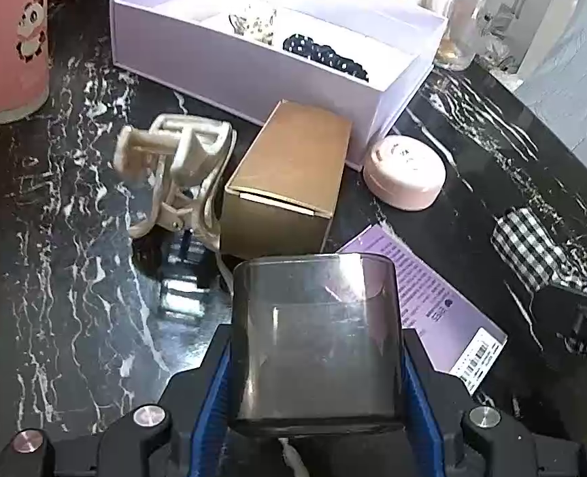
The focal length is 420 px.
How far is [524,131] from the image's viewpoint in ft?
1.152

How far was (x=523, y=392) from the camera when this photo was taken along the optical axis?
177 mm

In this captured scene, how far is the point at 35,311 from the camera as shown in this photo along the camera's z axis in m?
0.165

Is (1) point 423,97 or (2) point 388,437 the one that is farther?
(1) point 423,97

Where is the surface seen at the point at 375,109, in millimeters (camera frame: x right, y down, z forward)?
(47, -74, 229)

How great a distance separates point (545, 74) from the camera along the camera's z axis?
30.03 inches

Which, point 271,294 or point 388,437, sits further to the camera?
point 388,437

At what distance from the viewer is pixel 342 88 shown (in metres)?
0.229

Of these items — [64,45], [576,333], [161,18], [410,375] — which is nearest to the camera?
[410,375]

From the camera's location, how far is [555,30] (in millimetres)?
1347

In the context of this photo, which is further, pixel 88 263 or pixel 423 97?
pixel 423 97

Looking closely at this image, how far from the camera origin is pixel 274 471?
0.142 meters

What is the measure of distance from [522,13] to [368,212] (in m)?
2.305

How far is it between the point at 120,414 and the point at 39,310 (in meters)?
0.064

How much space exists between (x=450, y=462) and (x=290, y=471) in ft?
0.309

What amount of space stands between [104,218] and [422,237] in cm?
17.7

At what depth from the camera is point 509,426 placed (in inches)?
2.77

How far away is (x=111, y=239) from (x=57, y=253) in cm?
3.0

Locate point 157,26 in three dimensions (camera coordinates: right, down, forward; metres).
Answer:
(-0.099, -0.150, 0.260)

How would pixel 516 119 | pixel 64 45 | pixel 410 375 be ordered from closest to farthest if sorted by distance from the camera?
1. pixel 410 375
2. pixel 64 45
3. pixel 516 119

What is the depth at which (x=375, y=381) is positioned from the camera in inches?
3.60

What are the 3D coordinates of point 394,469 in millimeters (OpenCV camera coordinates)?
(40, 94, 148)

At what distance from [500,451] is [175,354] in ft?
0.447
